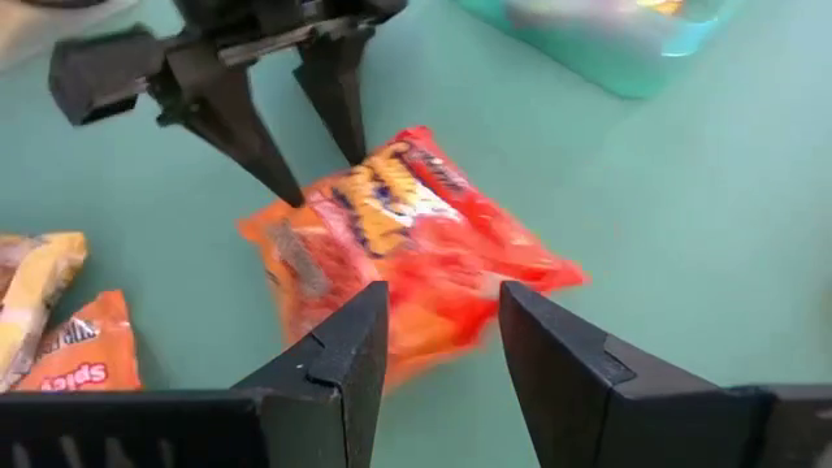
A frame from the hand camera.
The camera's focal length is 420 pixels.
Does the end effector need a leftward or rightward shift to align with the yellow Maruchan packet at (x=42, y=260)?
Relative to my fingers, the yellow Maruchan packet at (x=42, y=260) is on my left.
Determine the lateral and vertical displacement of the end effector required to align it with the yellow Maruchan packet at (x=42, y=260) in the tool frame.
The in-plane displacement from the gripper axis to the yellow Maruchan packet at (x=42, y=260) amounts to 20.0 cm left and 3.2 cm down.
